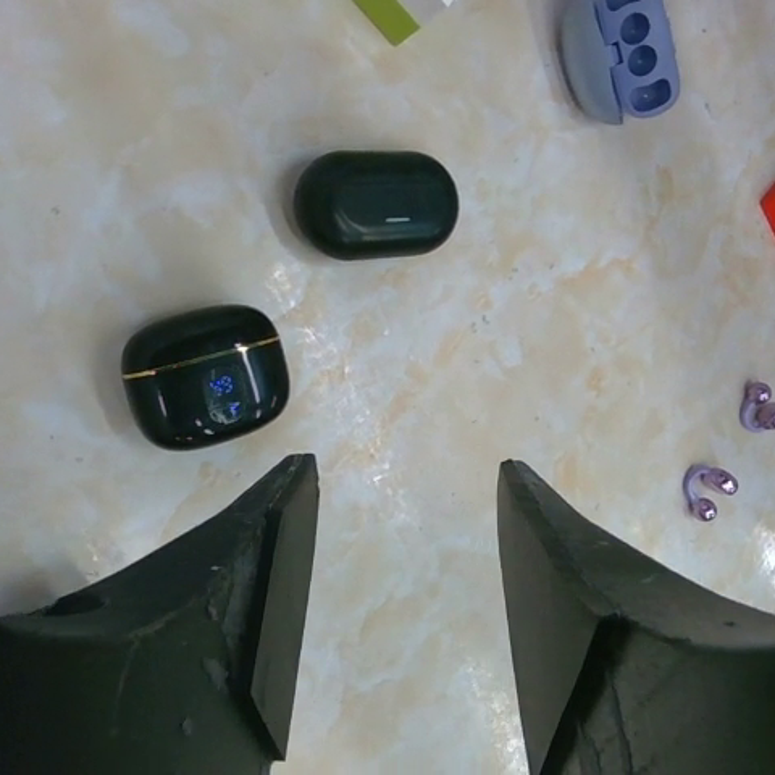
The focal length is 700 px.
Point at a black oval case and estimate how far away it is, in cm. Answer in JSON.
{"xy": [373, 197], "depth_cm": 25.2}
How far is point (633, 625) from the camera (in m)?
0.07
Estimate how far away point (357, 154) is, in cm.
25.4
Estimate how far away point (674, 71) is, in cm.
31.7
